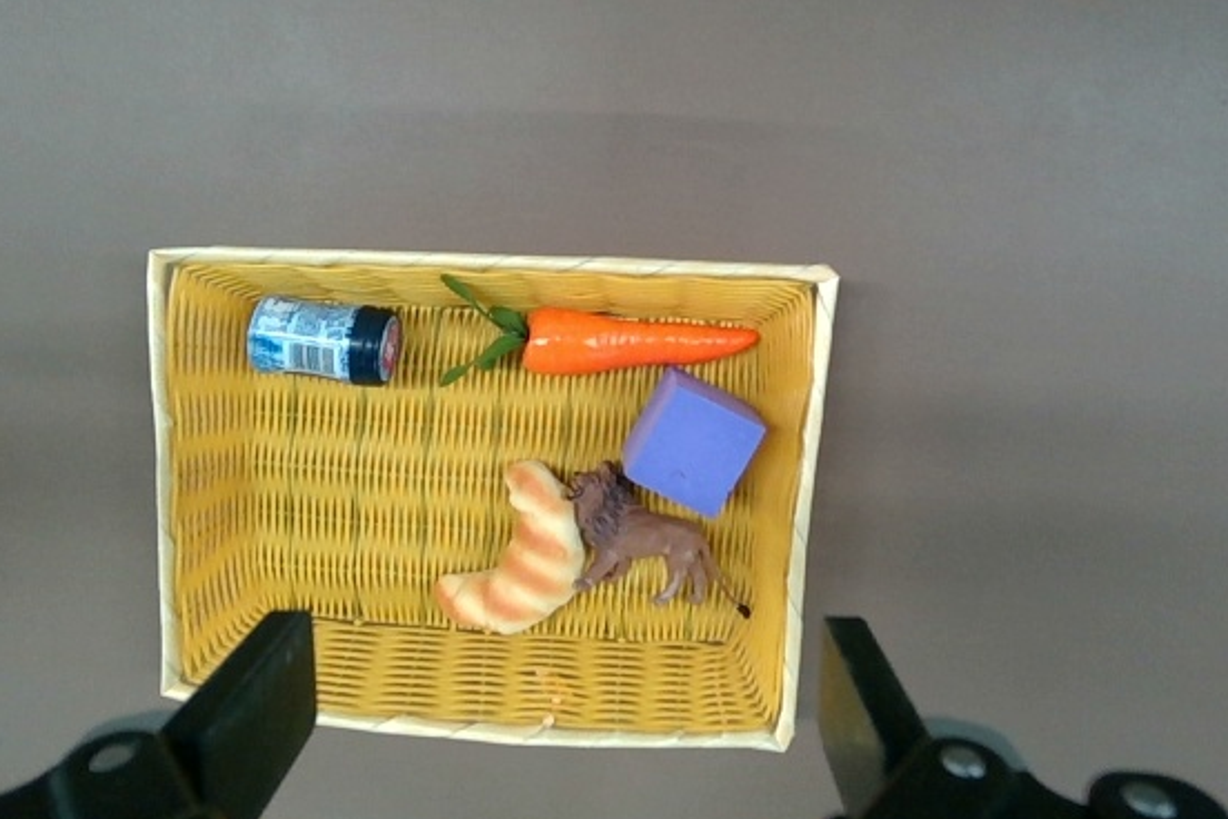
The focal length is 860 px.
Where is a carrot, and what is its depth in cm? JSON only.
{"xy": [566, 341], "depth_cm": 51.1}
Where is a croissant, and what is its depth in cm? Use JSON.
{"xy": [517, 595], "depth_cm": 53.3}
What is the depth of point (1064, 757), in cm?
57.4
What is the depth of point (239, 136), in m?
0.540
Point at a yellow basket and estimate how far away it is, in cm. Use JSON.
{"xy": [312, 495], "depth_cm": 56.5}
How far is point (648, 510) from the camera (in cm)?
53.8
